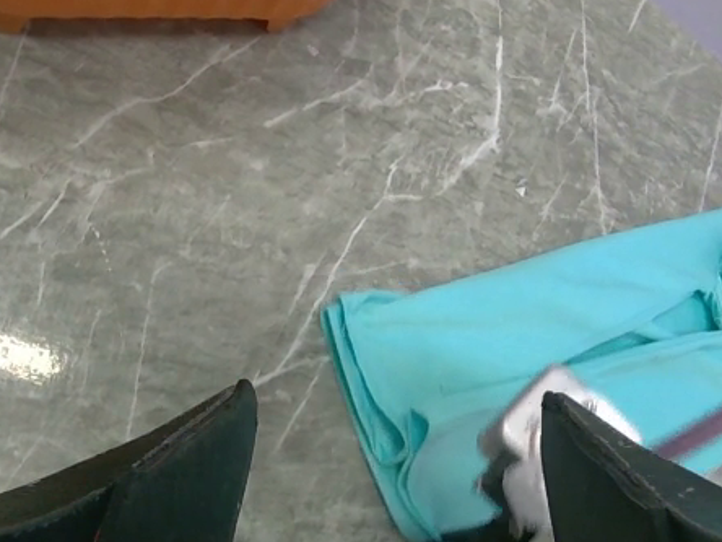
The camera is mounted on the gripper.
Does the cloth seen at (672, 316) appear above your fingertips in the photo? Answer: yes
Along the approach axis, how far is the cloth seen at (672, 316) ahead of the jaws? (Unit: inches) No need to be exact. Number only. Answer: 10
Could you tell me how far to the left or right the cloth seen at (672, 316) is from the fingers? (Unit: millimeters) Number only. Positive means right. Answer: +210
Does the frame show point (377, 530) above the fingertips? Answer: no
